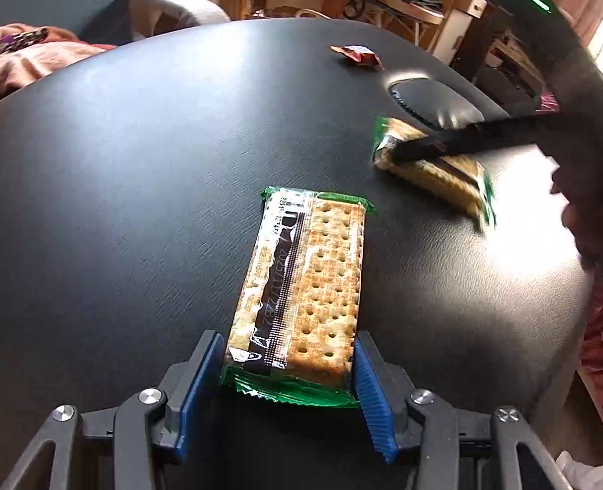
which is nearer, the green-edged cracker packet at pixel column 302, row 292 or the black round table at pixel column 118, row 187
The green-edged cracker packet

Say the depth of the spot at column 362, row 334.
~11.4 cm

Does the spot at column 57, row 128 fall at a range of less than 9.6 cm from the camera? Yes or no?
No

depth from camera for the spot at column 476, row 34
~152.7 cm

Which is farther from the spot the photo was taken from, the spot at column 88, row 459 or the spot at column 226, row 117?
The spot at column 226, row 117

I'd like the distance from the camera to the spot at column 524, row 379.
~14.5 cm

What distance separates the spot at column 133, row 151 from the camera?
~17.6 cm

